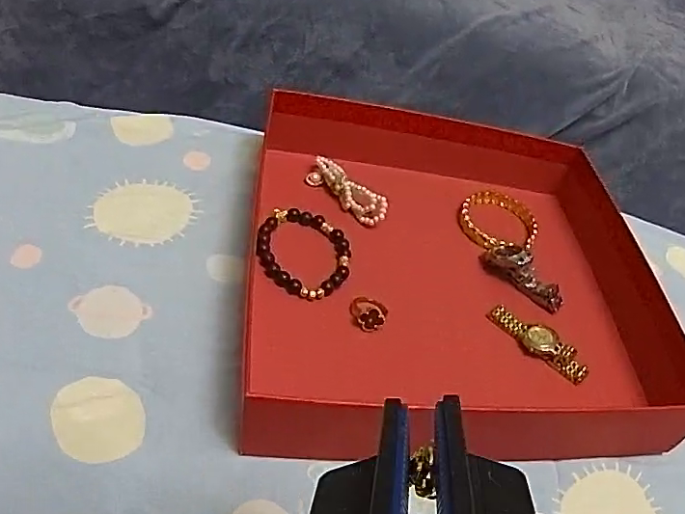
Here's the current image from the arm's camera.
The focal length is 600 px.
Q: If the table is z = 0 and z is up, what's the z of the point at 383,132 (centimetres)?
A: 2.6
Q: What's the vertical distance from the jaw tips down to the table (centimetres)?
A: 13.2
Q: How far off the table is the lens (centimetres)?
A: 24.3
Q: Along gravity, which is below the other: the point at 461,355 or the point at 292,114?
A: point at 461,355
